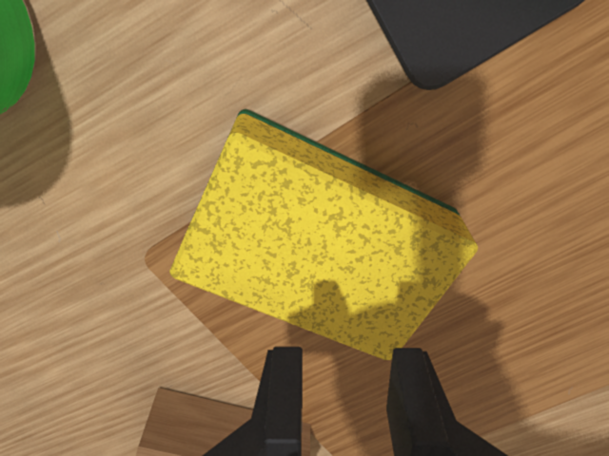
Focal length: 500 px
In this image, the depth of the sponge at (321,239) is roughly 8 inches.
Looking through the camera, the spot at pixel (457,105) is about 8 inches away.
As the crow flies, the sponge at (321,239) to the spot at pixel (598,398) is 8 inches.
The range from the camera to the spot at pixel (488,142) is 8 inches.
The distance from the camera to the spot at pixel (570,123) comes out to 8 inches.
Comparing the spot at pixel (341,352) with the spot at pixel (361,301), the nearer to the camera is the spot at pixel (361,301).
